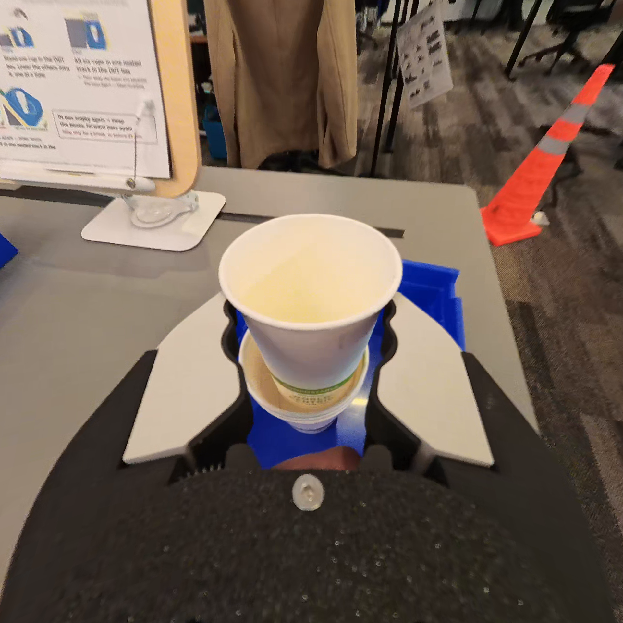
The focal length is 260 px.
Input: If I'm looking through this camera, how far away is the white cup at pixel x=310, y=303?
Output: ~0.18 m
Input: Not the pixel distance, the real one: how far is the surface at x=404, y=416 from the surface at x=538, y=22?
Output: ~6.78 m
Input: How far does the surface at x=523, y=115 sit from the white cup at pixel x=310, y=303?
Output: ~3.42 m
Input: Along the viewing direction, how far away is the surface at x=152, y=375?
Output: ~0.08 m
